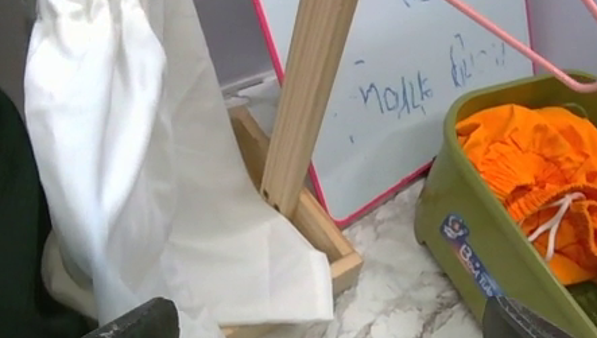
Point (360, 260) is at a depth of 58.4 cm.
The distance from point (109, 280) to point (35, 186) is 3.4 cm.
Looking through the camera, point (35, 186) is about 17.5 cm away.
A straight line from point (360, 260) to point (227, 284) would be 13.6 cm long.
Of the two, point (497, 156) and point (11, 325), the farther is point (497, 156).
